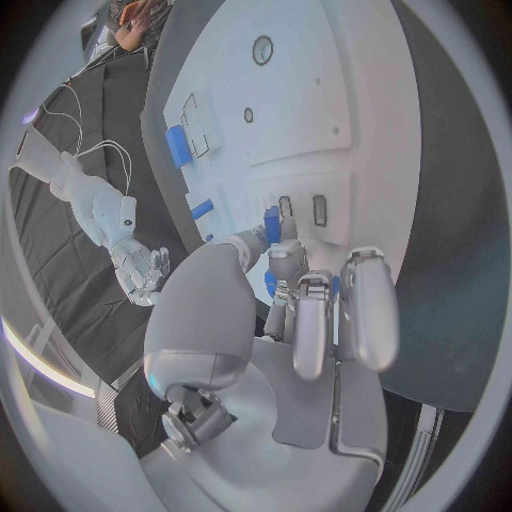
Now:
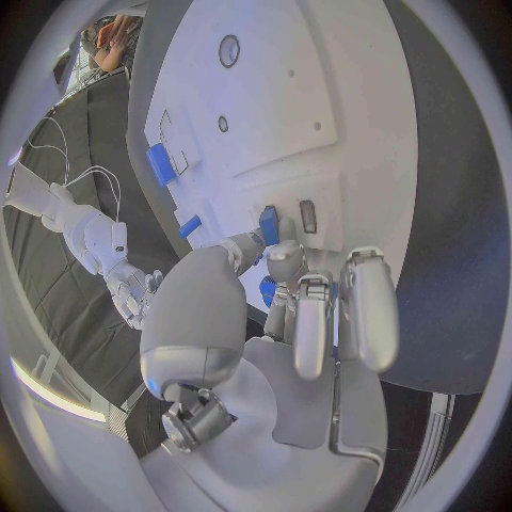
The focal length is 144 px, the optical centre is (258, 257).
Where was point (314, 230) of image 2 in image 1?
[323, 224]
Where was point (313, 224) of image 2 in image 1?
[323, 218]
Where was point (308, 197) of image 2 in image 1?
[321, 193]
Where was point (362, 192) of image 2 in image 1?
[369, 194]
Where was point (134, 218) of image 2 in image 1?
[142, 197]
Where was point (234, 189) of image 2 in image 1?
[251, 177]
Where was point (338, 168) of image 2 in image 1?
[350, 170]
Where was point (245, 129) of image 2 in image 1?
[270, 123]
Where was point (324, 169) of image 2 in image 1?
[338, 169]
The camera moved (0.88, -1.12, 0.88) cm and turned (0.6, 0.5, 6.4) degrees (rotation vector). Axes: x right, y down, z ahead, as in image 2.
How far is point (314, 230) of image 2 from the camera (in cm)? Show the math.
Same point in image 1: (323, 224)
Lens distortion: small
Corrected for the turn = (323, 224) rotated by (-0.6, -0.5, -6.4) degrees = (317, 219)
Shift in y = 219 - 230 = -11 px
Pixels from centre = 219 - 257 = -38 px
Depth = (focal length * move down - pixels from centre * move ahead) / shift = (144 * (-1.12) - (-38) * 0.88) / (-11) = (-161.28 - (-33.44)) / (-11) = -127.84 / (-11) = 11.6 cm
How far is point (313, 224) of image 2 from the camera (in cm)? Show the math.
Same point in image 1: (323, 218)
Lens distortion: too large to triangulate
Depth ~ 10.8 cm
